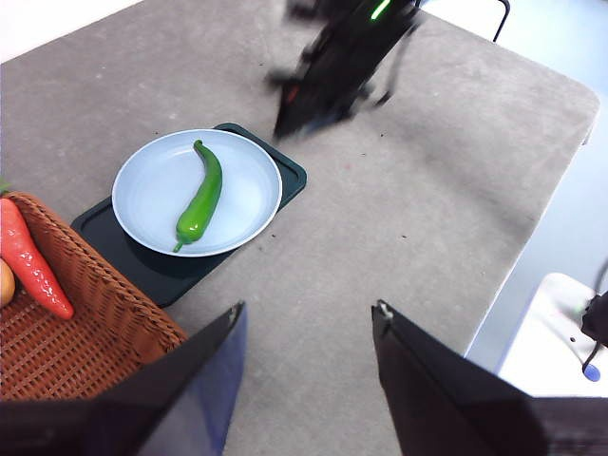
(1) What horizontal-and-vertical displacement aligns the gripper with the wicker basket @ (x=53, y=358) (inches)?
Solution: left 9.7 / down 7.5
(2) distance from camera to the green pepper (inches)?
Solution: 19.9
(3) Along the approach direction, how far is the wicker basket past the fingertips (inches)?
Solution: 9.1
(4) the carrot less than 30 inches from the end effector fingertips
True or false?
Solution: true
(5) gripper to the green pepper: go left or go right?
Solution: left
